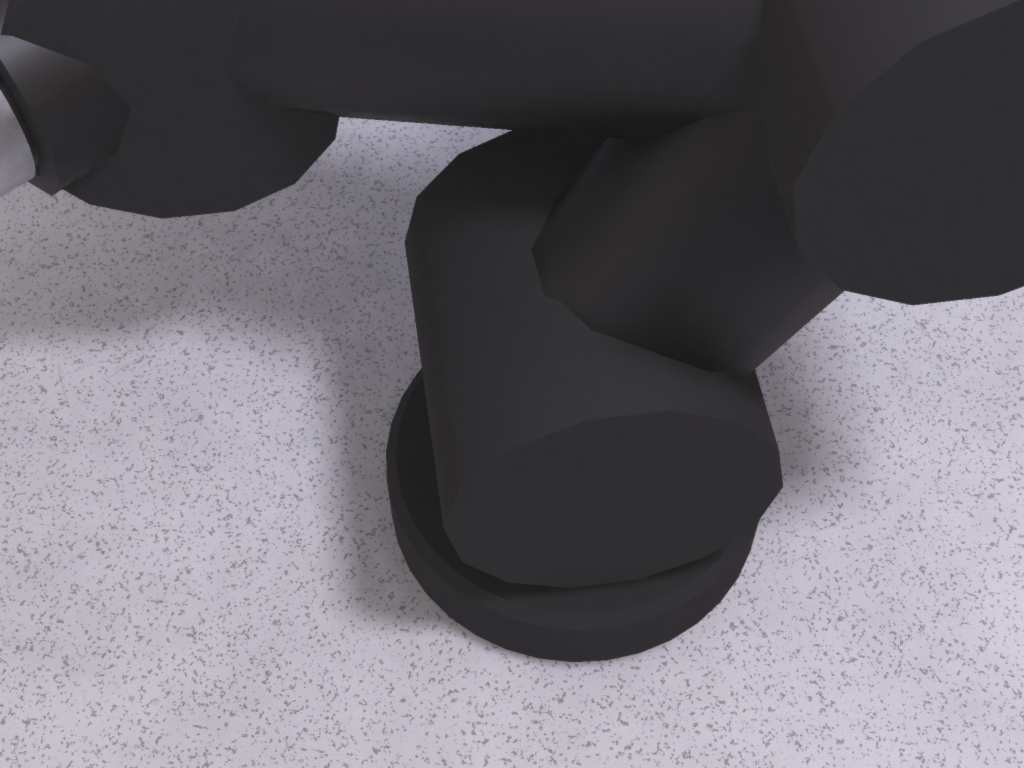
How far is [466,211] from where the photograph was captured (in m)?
0.46

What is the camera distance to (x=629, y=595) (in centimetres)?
49.5

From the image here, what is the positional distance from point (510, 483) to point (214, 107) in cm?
14.7

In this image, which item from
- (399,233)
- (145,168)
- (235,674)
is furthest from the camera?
(399,233)

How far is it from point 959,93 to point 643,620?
0.768ft

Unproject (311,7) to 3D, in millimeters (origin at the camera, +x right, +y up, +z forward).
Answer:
(-56, 105, 406)

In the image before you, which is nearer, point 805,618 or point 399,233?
point 805,618

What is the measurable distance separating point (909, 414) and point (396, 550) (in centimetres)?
21.1

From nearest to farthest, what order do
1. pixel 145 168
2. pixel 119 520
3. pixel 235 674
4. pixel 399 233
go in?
pixel 145 168
pixel 235 674
pixel 119 520
pixel 399 233

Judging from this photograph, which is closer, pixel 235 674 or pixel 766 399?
pixel 235 674

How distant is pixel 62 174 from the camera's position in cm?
44.2

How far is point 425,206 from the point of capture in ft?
1.59

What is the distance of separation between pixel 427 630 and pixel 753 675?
0.12 meters

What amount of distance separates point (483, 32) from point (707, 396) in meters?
0.12

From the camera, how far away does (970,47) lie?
1.004ft

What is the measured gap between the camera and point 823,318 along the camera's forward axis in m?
0.60

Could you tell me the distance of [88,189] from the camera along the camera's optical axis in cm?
46.6

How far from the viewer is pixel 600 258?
0.41 metres

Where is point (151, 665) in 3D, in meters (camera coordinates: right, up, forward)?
(-0.129, -0.101, 0.518)

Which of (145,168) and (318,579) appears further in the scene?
(318,579)

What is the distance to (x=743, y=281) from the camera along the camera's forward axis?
39.5 cm

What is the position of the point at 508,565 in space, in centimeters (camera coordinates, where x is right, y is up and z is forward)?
(-0.1, -5.9, 47.0)

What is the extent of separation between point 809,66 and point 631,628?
0.23m
